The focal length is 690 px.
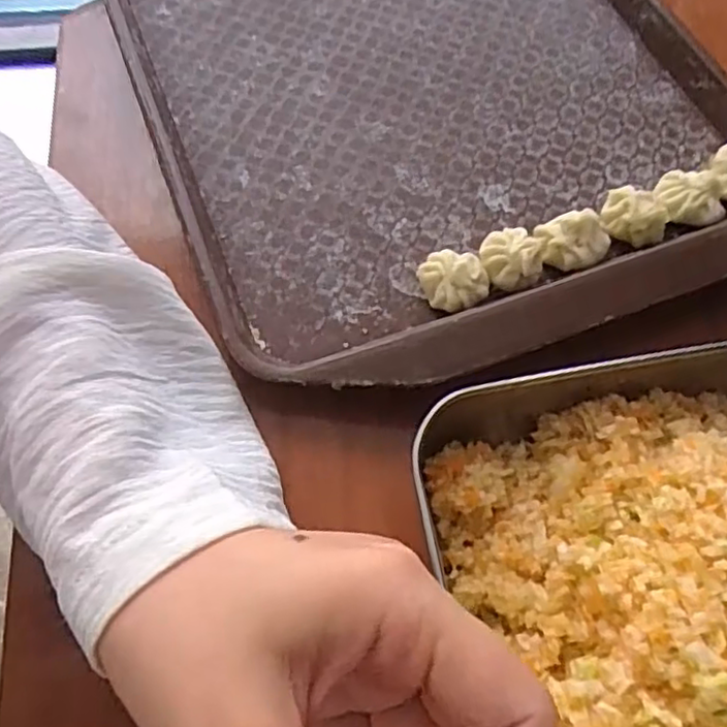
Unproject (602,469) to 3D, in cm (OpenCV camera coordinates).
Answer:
(8.8, 3.8, 26.4)

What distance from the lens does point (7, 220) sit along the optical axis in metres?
0.249

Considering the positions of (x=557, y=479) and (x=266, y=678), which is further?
(x=557, y=479)

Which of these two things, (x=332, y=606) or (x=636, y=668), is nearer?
(x=332, y=606)

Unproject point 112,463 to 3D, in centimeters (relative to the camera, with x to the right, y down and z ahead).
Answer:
(-7.4, 2.9, 20.3)

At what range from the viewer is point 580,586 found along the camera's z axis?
9.62 inches

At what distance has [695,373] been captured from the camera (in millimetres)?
287

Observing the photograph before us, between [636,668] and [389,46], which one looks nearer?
[636,668]

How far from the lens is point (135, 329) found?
259mm

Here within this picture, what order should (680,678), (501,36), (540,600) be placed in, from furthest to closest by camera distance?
(501,36) → (540,600) → (680,678)

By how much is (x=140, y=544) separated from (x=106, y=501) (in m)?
0.020

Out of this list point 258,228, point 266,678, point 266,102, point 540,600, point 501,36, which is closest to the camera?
point 266,678

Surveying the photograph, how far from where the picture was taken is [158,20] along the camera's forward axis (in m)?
0.383

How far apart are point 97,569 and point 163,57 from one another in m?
0.300

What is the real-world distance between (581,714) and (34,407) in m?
0.192

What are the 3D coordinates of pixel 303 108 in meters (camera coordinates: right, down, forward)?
(-0.033, -0.139, 0.362)

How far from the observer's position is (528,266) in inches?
12.34

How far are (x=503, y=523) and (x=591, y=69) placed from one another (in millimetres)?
277

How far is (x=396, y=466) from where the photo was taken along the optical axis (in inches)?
11.28

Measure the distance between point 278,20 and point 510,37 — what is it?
13.9 cm

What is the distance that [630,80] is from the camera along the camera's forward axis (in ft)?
1.289

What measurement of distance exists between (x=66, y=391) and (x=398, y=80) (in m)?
0.260

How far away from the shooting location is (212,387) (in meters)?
0.276
